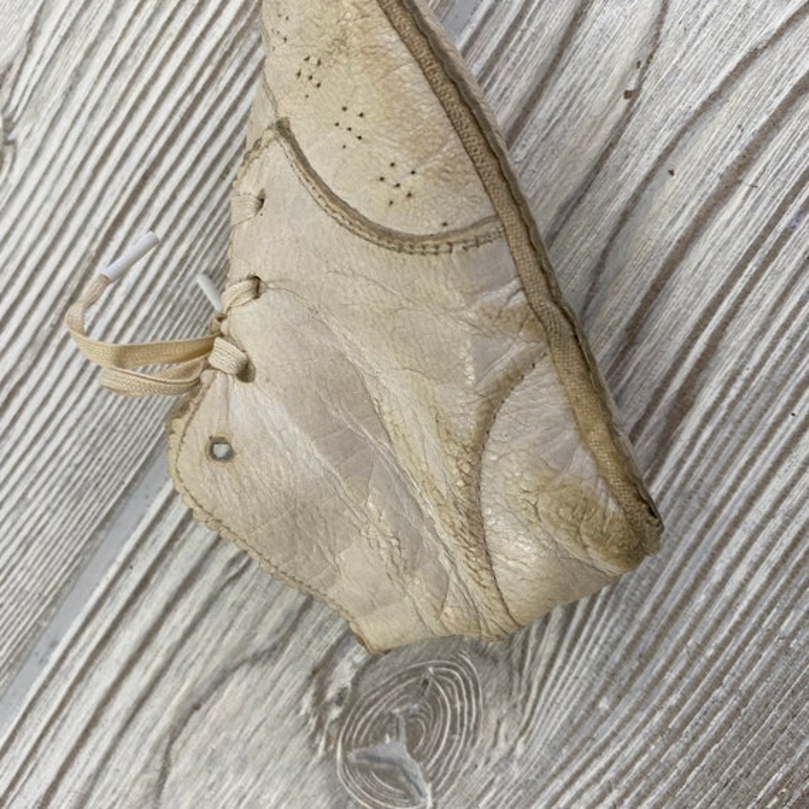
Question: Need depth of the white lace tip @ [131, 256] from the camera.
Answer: 23 centimetres.

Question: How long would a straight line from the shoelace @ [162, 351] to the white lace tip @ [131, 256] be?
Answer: 2 centimetres.

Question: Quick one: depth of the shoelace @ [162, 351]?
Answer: 23 centimetres.

